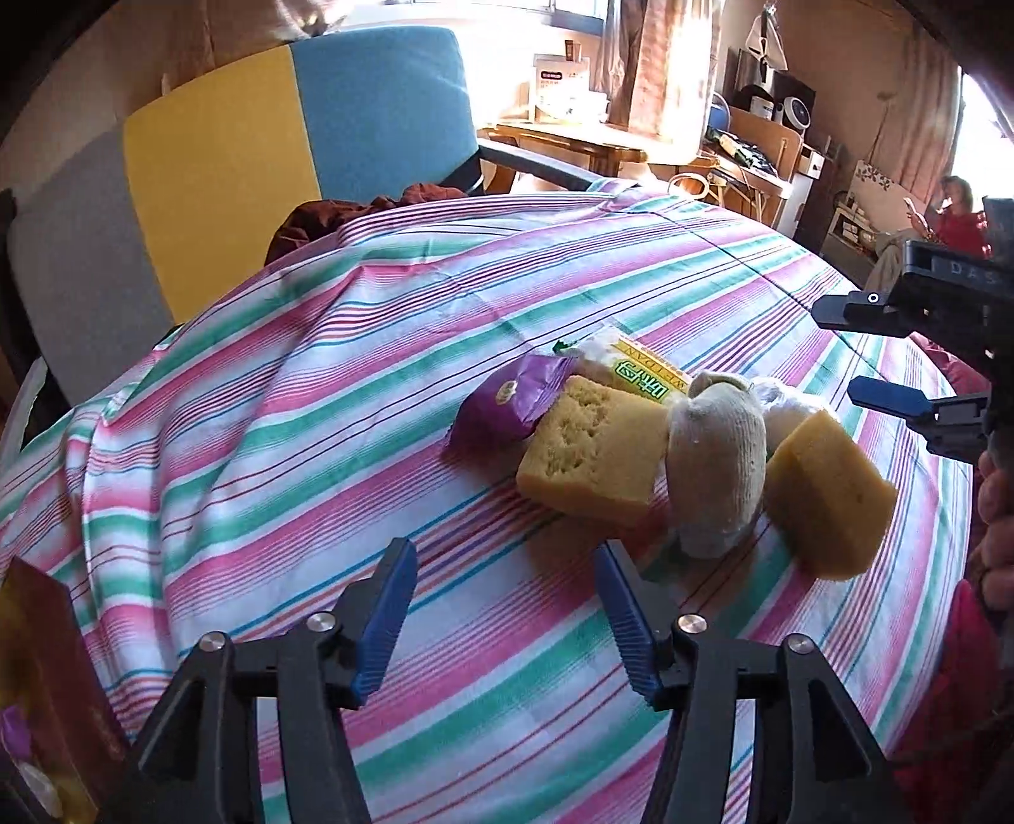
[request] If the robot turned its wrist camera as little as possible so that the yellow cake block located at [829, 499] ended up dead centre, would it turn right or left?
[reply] right
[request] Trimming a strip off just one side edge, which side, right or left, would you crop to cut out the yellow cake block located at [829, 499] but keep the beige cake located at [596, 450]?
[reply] right
